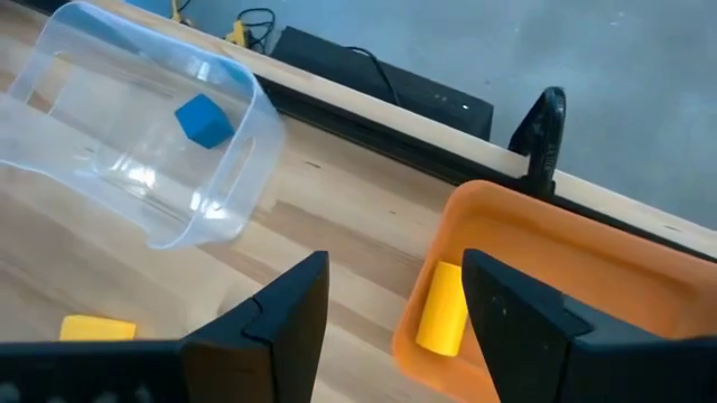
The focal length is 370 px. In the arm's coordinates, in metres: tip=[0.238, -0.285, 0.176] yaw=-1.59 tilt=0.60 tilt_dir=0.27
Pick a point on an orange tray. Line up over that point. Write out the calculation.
Orange tray: pixel (643, 281)
Spot straight below the gripper: (421, 273)
Offset right in the picture ≈ 0.158 m
Offset up in the picture ≈ -0.006 m
Picture right, in the arm's axes = (cos(yaw), sin(yaw)) = (cos(-1.59), sin(-1.59)) = (-0.019, -1.000)
Picture up, in the arm's axes = (-sin(yaw), cos(yaw)) = (1.000, -0.019)
Move = offset right · picture right + offset up · picture up = 0.158 · (-0.019, -1.000) + (-0.006) · (1.000, -0.019) = (-0.009, -0.158) m
Target = tip + move = (0.238, -0.285) + (-0.009, -0.158) = (0.229, -0.443) m
Length of the move = √((-0.009)² + (-0.158)²) = 0.158 m
Already lined up (within 0.02 m)? 0.158 ≥ 0.02, so no
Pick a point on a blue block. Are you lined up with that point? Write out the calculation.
Blue block: pixel (203, 118)
Spot straight below the gripper: (421, 273)
Offset right in the picture ≈ -0.177 m
Offset up in the picture ≈ 0.129 m
Picture right, in the arm's axes = (cos(yaw), sin(yaw)) = (cos(-1.59), sin(-1.59)) = (-0.019, -1.000)
Picture up, in the arm's axes = (-sin(yaw), cos(yaw)) = (1.000, -0.019)
Move = offset right · picture right + offset up · picture up = -0.177 · (-0.019, -1.000) + 0.129 · (1.000, -0.019) = (0.132, 0.175) m
Target = tip + move = (0.238, -0.285) + (0.132, 0.175) = (0.370, -0.110) m
Length of the move = √(0.132² + 0.175²) = 0.219 m
Lined up (within 0.02 m)? 0.219 ≥ 0.02, so no
